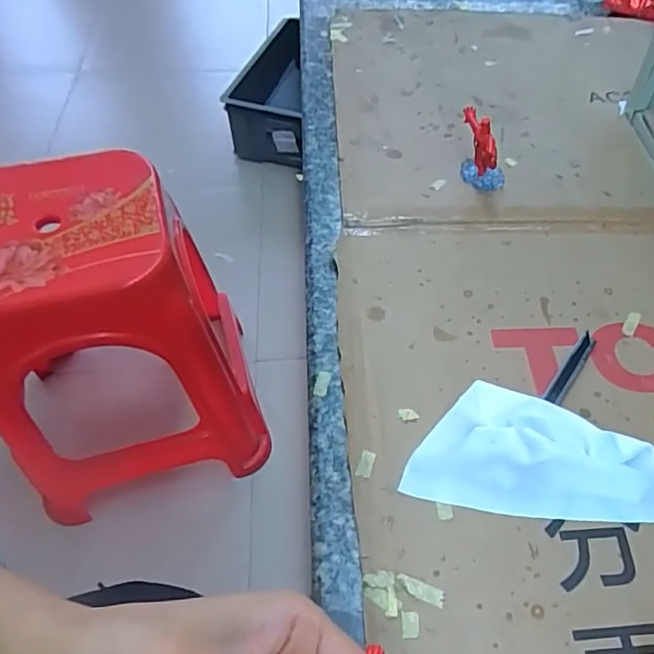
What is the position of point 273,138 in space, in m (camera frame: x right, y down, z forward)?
(-0.138, -0.523, 1.651)

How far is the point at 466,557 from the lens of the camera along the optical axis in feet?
0.865

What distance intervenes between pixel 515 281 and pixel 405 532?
0.616ft

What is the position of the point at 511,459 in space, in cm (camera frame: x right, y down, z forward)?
(9.6, 6.9, 27.6)

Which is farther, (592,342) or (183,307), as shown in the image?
(183,307)

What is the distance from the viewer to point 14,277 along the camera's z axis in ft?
2.508

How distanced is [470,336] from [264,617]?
0.689 ft

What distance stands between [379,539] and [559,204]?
0.296 meters

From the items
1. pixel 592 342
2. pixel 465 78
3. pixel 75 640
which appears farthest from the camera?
pixel 465 78

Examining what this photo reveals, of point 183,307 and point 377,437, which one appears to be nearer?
point 377,437

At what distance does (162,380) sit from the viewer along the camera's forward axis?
1.292m

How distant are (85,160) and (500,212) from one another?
70.7cm

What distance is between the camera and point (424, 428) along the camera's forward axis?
31.0 centimetres

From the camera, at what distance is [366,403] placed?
1.056 ft

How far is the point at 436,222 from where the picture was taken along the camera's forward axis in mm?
411

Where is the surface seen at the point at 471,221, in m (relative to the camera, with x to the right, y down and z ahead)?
(0.108, -0.077, 0.408)

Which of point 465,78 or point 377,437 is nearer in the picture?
point 377,437

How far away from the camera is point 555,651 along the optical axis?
0.772ft

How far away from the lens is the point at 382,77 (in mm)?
542

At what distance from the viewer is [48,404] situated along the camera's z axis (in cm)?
128.3

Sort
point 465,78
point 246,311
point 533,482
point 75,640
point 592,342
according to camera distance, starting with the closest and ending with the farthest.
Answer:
point 75,640 → point 533,482 → point 592,342 → point 465,78 → point 246,311

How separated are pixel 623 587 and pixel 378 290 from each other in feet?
0.729

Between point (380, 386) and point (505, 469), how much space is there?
0.286ft
